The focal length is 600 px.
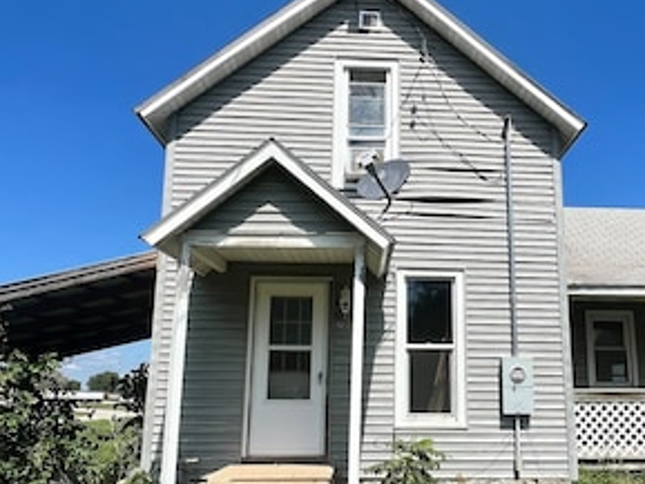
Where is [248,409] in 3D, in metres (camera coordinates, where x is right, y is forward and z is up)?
(-0.93, 8.07, -2.25)

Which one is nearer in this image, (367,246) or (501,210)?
(367,246)

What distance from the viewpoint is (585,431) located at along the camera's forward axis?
27.7ft

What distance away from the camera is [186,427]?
797 cm

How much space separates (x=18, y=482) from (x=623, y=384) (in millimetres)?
10110

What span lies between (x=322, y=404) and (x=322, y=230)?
2.69 m

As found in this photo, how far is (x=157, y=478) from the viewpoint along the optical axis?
7.68m

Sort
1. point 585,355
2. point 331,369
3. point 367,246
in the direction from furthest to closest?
point 585,355
point 331,369
point 367,246

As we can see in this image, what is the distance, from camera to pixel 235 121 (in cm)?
909

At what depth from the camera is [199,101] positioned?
918cm

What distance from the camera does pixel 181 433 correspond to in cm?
797

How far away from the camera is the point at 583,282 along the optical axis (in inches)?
368

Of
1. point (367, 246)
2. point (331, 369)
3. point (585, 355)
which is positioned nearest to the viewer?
point (367, 246)

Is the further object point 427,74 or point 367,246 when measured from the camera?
point 427,74

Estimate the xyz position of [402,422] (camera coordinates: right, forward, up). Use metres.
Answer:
(1.11, 7.85, -2.44)

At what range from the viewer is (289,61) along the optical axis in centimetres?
932

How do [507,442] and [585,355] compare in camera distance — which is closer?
[507,442]

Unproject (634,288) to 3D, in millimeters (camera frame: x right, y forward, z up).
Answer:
(5103, 9189, -758)

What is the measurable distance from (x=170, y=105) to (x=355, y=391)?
196 inches

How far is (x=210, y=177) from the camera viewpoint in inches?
350

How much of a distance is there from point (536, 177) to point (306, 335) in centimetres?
410

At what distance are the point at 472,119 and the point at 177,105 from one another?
14.0 feet

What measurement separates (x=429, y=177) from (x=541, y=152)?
177cm
